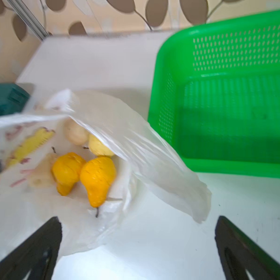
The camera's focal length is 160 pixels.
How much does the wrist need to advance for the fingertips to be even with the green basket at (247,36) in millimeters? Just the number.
284

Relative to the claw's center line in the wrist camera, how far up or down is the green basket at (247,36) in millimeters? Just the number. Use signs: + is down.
-115

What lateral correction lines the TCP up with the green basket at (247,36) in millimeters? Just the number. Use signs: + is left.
-209

